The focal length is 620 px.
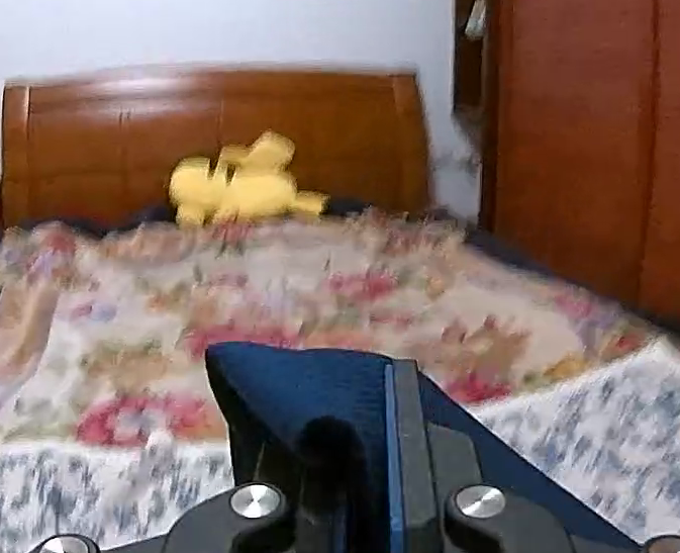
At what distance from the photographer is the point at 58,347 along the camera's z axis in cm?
112.5

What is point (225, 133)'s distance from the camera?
76.54 inches

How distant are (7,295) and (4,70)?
89.1 centimetres

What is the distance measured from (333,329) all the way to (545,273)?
21.29 inches

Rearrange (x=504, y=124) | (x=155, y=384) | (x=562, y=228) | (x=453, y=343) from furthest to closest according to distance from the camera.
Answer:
(x=504, y=124) > (x=562, y=228) > (x=453, y=343) > (x=155, y=384)

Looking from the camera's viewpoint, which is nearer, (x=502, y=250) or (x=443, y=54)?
(x=502, y=250)

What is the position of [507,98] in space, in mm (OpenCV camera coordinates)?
(512, -541, 1807)

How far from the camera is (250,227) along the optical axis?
5.823 feet

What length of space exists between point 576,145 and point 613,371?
2.472 feet

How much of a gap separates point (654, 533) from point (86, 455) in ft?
2.36

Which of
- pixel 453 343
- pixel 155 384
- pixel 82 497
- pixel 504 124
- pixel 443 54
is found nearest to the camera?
pixel 82 497

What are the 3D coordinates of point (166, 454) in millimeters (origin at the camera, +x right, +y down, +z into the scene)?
(-231, 238, 785)

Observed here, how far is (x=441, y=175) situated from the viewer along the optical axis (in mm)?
2322

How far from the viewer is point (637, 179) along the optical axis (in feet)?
4.24

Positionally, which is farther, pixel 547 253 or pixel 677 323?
pixel 547 253

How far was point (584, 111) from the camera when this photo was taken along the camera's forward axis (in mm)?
1447

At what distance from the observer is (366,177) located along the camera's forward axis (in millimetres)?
2106

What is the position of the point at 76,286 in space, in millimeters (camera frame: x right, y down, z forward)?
(-654, 33, 1453)

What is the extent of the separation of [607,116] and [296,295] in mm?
859

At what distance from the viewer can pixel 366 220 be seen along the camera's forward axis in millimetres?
1889

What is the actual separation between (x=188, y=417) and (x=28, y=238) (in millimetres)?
990

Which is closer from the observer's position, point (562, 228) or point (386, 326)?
point (386, 326)

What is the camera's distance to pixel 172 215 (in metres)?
1.79
